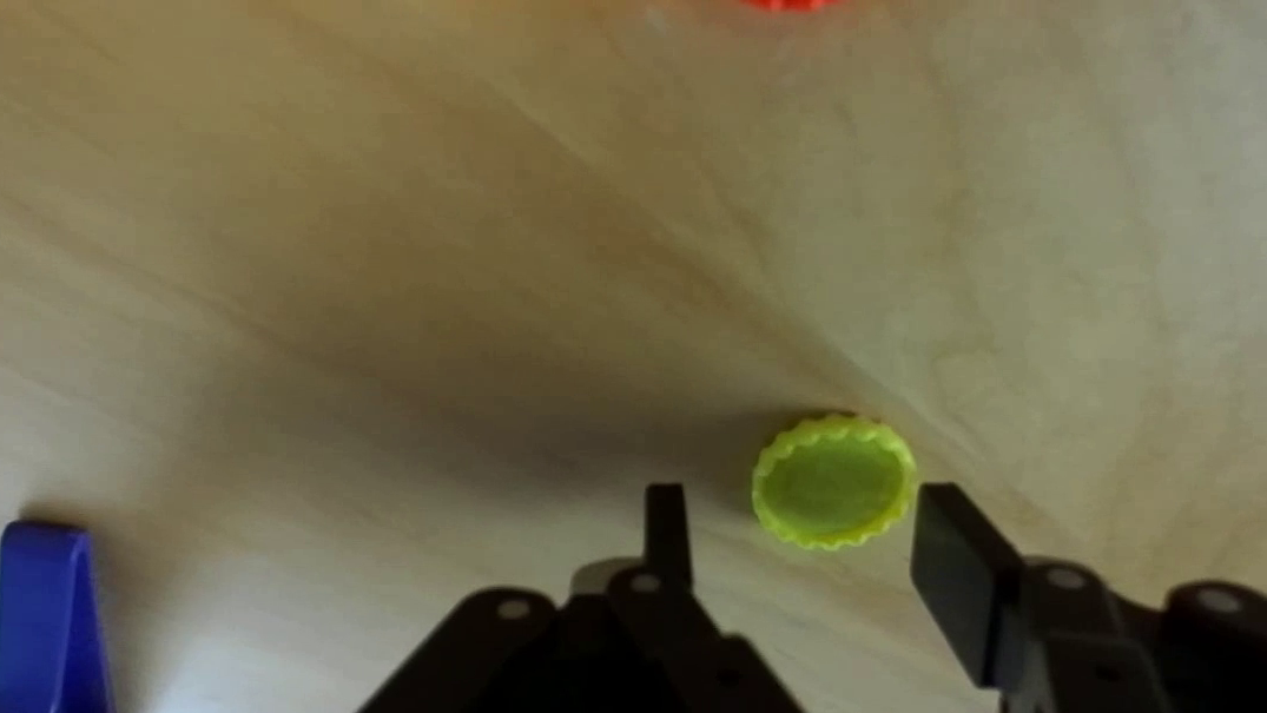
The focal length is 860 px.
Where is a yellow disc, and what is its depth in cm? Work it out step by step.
Pixel: (836, 469)
Edge pixels: (752, 482), (916, 482)
Size in pixels = 916 - 752 = 164 px
True size ≈ 3.2 cm
Depth = focal length · true size / size in pixels = 860 · 3.2 / 164 = 16.8 cm
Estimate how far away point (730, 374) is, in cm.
15.9
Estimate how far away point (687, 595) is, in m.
0.121
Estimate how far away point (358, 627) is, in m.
0.206
